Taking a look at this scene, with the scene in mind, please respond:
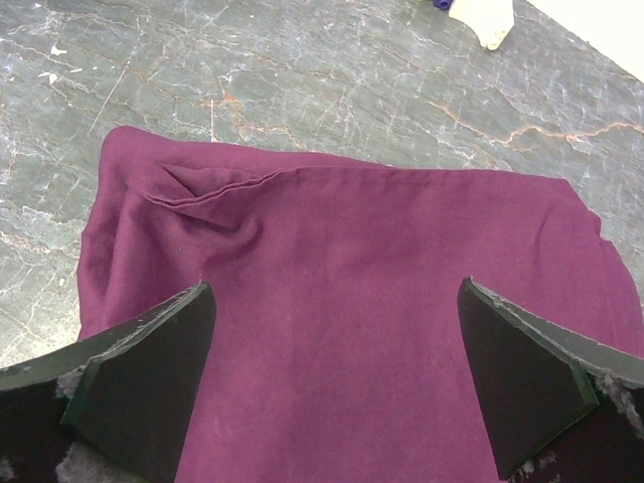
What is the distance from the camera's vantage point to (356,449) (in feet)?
0.75

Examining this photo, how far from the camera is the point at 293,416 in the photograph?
22.8cm

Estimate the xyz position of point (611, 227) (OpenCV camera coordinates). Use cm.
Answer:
(25.1, -1.2, 36.4)

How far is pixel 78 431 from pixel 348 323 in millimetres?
186

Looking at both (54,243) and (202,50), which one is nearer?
(54,243)

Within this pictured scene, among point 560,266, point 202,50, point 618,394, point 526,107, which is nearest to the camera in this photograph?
point 618,394

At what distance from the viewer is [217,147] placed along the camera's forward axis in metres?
0.26

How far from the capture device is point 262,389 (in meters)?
0.23

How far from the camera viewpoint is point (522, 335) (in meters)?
0.10

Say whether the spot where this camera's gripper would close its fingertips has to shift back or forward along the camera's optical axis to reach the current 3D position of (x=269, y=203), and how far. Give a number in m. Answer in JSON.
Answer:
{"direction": "forward", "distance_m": 0.095}

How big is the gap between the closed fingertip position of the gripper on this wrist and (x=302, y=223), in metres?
0.11

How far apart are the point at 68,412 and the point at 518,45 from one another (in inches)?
18.48

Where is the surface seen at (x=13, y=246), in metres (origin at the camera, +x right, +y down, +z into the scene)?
(-0.201, 0.003, 0.290)

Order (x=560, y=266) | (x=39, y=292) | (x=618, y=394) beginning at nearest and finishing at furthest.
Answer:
(x=618, y=394), (x=560, y=266), (x=39, y=292)

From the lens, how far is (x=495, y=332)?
0.11 metres

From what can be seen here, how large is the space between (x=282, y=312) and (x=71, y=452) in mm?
175

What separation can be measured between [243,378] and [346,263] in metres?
0.09

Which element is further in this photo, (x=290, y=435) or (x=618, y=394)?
(x=290, y=435)

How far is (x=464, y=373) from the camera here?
24.7 cm

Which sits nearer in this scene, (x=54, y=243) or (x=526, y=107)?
(x=54, y=243)

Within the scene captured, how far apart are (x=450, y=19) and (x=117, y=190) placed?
35.0 centimetres

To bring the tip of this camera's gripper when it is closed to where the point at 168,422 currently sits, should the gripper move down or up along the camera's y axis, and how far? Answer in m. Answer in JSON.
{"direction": "down", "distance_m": 0.028}

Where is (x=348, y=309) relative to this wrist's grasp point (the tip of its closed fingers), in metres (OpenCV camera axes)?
(0.011, 0.022, 0.103)

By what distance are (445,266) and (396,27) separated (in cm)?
25.3

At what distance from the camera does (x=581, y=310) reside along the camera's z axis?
9.73 inches

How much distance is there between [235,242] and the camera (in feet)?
0.80

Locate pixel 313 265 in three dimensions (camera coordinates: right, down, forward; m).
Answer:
(-0.005, 0.014, 0.255)
